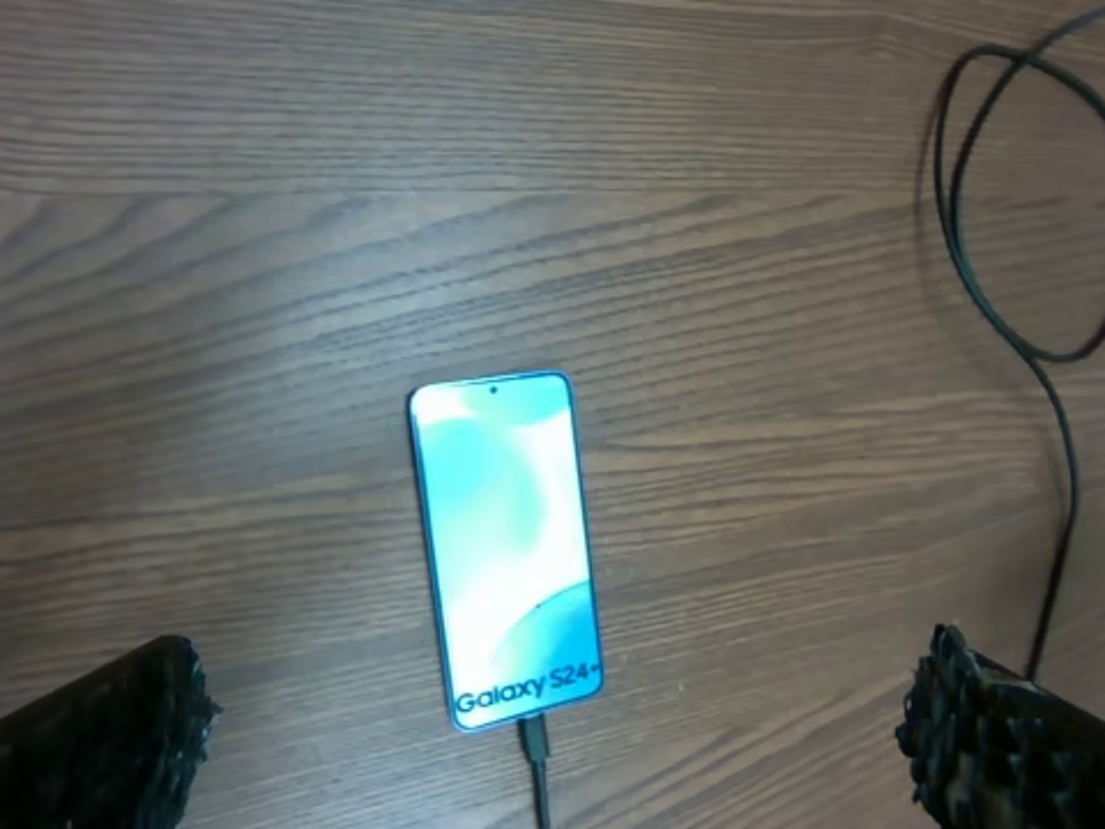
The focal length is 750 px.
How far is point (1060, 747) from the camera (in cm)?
7.1
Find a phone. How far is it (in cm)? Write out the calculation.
Pixel: (493, 429)
Endpoints: (487, 379), (532, 713)
Span in the image = √((532 - 487)² + (713 - 379)²) = 337 px
True span ≈ 15.6 cm
Distance from the camera = focal length × true span / span in the image = 750 × 15.6 / 337 = 34.7 cm
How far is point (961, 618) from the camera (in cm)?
46.4
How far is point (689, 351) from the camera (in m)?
0.384
